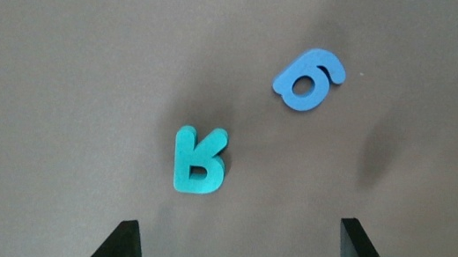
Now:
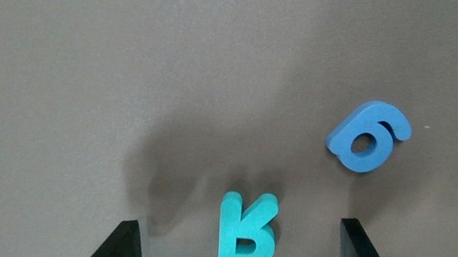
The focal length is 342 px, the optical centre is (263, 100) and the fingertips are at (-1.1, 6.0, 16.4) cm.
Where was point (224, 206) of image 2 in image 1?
[179, 137]
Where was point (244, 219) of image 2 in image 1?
[197, 149]
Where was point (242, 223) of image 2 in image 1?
[194, 152]
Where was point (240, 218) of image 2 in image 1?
[193, 148]
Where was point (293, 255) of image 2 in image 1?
[241, 183]
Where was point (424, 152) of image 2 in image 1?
[358, 96]
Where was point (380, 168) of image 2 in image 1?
[317, 108]
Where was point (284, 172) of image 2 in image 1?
[233, 109]
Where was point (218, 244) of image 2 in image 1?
[174, 171]
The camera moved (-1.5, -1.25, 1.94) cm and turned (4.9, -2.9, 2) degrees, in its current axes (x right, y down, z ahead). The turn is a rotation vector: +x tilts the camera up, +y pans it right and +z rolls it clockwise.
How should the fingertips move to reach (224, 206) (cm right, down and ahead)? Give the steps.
In image 1: (179, 137)
Lens distortion: small
Without the rotation = (179, 137) rotated by (-4.9, 2.9, -2) degrees = (198, 169)
Shift in y = 169 − 206 = -37 px
Pixels from centre = 169 − 100 = 69 px
Depth = (focal length × move down − pixels from centre × move ahead) ÷ shift = (342 × (-1.25) − 69 × 1.94) ÷ (-37) = (-427.5 − 133.86) ÷ (-37) = -561.36 ÷ (-37) = 15.2 cm
Right of the camera = (x − centre x) × depth ÷ focal length = (224 − 263) × 15.2 ÷ 342 = -1.7 cm
Down from the camera = (y − centre y) × depth ÷ focal length = (206 − 100) × 15.2 ÷ 342 = 4.7 cm
Offset = (right, down, depth) − fingertips = (-1.7, 4.7, 15.2) − (-1.1, 6.0, 16.4) = (-0.6, -1.3, -1.2) cm
Would the fingertips close on that exact spot? maybe
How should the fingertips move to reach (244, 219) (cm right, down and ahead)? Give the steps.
In image 1: (197, 149)
Lens distortion: small
Without the rotation = (197, 149) rotated by (-4.9, 2.9, -2) degrees = (216, 181)
Shift in y = 181 − 219 = -38 px
Pixels from centre = 181 − 100 = 81 px
Depth = (focal length × move down − pixels from centre × move ahead) ÷ shift = (342 × (-1.25) − 81 × 1.94) ÷ (-38) = (-427.5 − 157.14) ÷ (-38) = -584.64 ÷ (-38) = 15.4 cm
Right of the camera = (x − centre x) × depth ÷ focal length = (244 − 263) × 15.4 ÷ 342 = -0.9 cm
Down from the camera = (y − centre y) × depth ÷ focal length = (219 − 100) × 15.4 ÷ 342 = 5.4 cm
Offset = (right, down, depth) − fingertips = (-0.9, 5.4, 15.4) − (-1.1, 6.0, 16.4) = (0.2, -0.6, -1.0) cm
Would the fingertips close on that exact spot? yes
